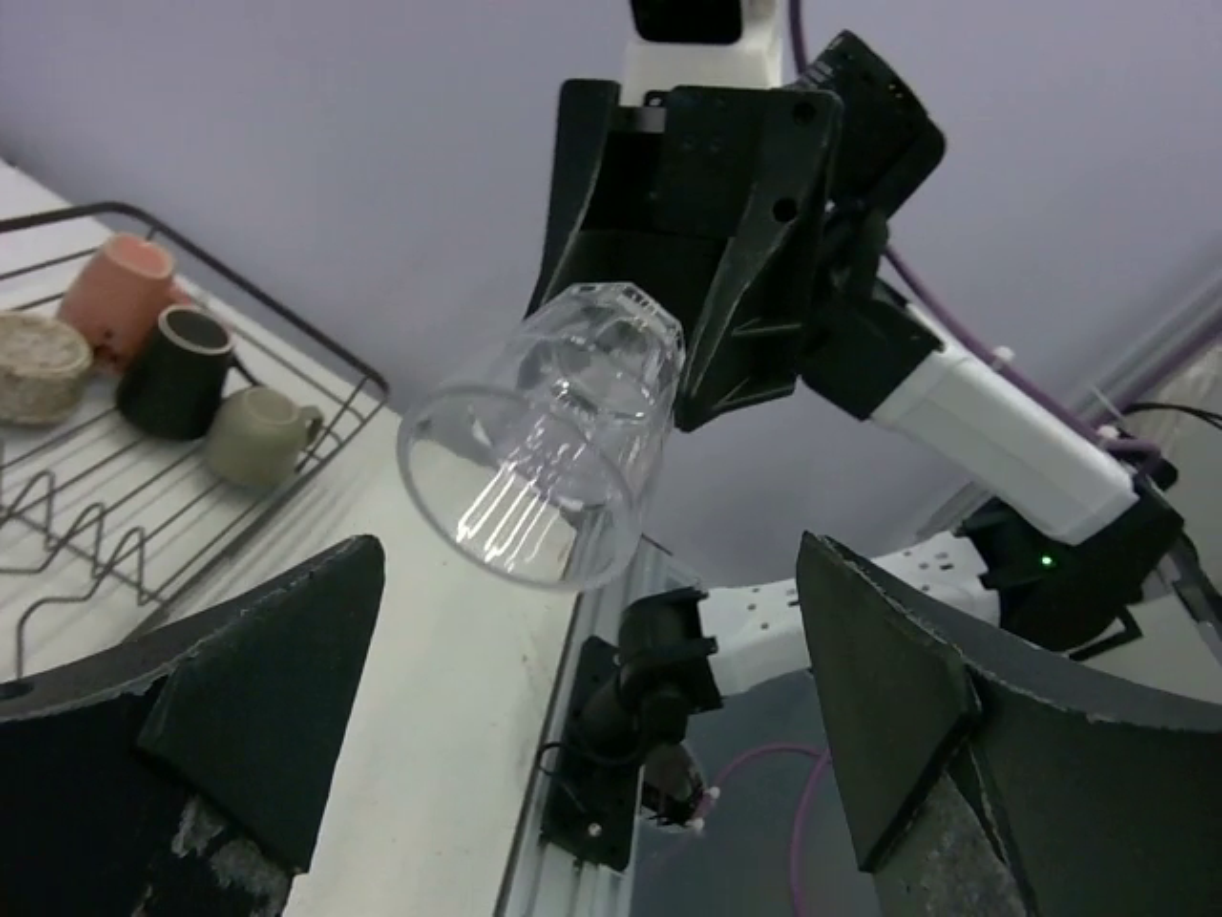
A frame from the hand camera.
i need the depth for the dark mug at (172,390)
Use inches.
It's roughly 20.3 inches from the lens.
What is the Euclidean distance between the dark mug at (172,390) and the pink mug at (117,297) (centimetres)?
About 7.4 centimetres, straight-line.
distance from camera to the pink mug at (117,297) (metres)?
Somewhere near 0.511 metres.
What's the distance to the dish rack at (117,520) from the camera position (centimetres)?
Maybe 49.1 centimetres.
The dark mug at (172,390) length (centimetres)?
Around 9.4 centimetres, longest side.
